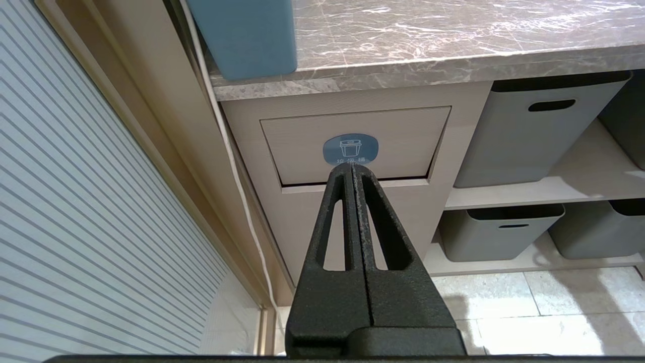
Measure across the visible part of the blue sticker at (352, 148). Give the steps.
Actual size ≈ 10.0 cm
Opposite edges: (323, 150), (377, 147)
Apparent size = √((377 − 323)² + (150 − 147)²) = 54 px
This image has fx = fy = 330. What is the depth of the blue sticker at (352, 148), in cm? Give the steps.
Distance = focal length × actual size ÷ apparent size = 330 × 10.0 ÷ 54 = 61.1 cm
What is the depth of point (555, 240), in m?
1.106
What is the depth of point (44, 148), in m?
0.292
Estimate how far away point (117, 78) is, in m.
0.356
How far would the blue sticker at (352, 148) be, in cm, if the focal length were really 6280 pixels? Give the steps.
Distance = focal length × actual size ÷ apparent size = 6280 × 10.0 ÷ 54 = 1163.0 cm
